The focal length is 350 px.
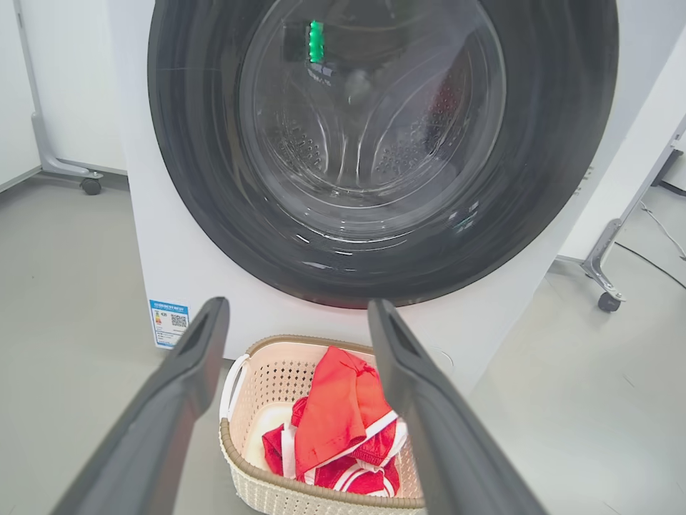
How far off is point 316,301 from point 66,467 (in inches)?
14.48

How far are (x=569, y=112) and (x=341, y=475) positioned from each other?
18.48 inches

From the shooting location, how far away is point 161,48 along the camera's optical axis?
0.321m

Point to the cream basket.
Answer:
[261,379]

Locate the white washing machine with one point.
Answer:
[161,250]

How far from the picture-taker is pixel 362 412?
0.423m

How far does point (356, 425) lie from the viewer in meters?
0.396

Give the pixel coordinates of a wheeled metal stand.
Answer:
[604,287]

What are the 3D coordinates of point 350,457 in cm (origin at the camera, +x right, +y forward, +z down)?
(1.0, 42.4, 24.9)

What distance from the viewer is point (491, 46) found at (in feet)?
1.213

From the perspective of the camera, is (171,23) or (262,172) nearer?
(171,23)

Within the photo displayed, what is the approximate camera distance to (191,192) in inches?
16.07

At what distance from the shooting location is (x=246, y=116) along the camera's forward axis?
403 millimetres

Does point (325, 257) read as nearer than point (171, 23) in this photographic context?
No

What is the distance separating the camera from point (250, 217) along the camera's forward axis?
44.7cm

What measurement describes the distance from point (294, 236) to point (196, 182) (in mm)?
140

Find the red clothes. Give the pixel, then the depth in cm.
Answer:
(339, 421), 41.1 cm

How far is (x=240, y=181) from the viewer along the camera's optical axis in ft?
1.409

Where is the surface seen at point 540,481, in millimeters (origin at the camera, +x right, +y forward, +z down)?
(302, 536, 342)
